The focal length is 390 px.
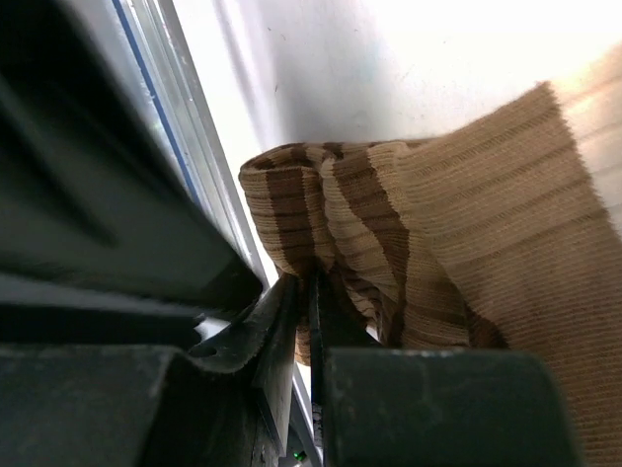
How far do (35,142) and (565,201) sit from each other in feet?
0.314

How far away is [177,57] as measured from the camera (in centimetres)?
20.8

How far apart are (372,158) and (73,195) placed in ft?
0.214

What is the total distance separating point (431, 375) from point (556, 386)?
0.42 inches

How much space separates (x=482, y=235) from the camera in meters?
0.075

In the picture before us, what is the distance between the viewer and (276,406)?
0.333 feet

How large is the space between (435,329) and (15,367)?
87mm

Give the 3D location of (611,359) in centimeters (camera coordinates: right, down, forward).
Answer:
(5.3, 2.2, 6.7)

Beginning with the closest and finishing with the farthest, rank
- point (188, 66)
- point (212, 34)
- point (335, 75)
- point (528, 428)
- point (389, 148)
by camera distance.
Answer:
point (528, 428), point (389, 148), point (335, 75), point (212, 34), point (188, 66)

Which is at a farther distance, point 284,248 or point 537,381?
point 284,248

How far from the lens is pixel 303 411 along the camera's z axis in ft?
1.200

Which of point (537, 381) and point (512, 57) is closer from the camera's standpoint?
point (537, 381)

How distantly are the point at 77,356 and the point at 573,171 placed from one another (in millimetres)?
75

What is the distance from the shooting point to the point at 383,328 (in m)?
0.121

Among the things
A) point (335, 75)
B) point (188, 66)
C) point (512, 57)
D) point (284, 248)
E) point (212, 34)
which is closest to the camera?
point (512, 57)

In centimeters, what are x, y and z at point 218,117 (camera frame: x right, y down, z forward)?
(-4.8, -6.0, 20.3)

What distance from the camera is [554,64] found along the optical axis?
0.212ft

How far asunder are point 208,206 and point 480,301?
0.242 m

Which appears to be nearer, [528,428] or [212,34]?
[528,428]

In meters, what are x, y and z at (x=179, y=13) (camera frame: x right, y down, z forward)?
(-0.062, -0.103, 0.182)

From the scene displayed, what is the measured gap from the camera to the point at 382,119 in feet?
0.343

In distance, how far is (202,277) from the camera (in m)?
0.088

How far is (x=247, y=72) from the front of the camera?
154mm
